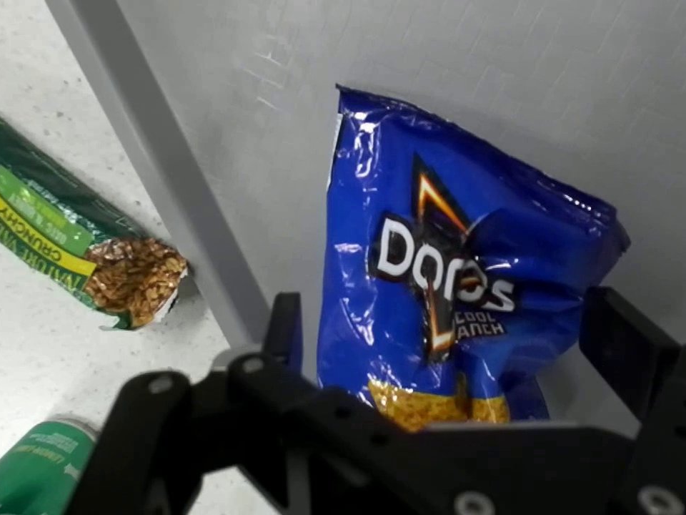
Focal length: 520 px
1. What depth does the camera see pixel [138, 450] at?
From the look of it, pixel [138, 450] is 0.088 metres from the camera.
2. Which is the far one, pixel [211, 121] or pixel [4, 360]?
In this photo, of pixel [211, 121] and pixel [4, 360], the more distant one is pixel [4, 360].
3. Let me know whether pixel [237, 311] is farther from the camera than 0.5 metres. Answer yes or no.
No
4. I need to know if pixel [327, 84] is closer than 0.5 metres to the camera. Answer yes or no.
Yes
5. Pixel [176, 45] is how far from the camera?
The picture puts pixel [176, 45] at a depth of 0.214 metres.
